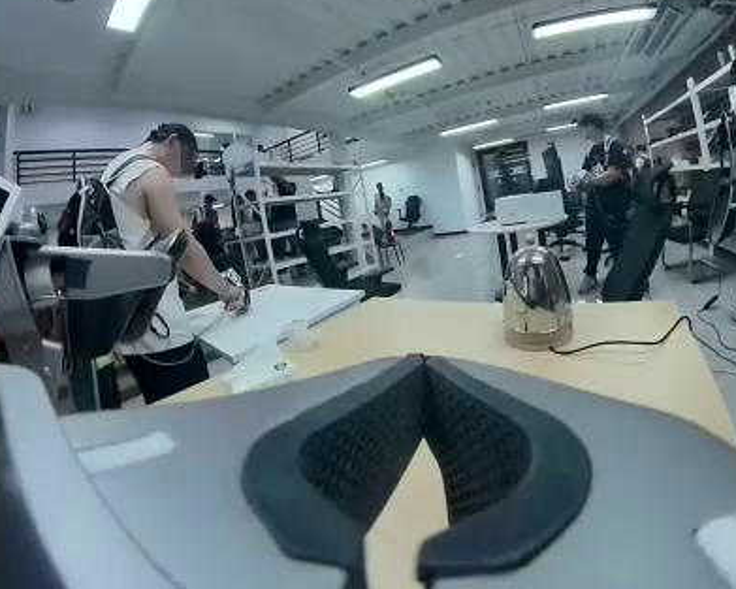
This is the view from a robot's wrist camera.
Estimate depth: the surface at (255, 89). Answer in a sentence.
It's roughly 2.94 m from the lens.

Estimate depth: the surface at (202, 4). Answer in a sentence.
It's roughly 1.38 m from the lens.

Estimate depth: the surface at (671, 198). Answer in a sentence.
It's roughly 0.57 m from the lens.

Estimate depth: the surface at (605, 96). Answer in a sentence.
It's roughly 2.90 m from the lens.

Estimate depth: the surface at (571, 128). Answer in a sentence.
It's roughly 3.47 m from the lens.

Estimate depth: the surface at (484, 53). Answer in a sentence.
It's roughly 2.46 m from the lens.

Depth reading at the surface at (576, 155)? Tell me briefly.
Approximately 3.63 m.

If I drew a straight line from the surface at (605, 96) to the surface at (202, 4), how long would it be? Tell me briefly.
roughly 5.63 m

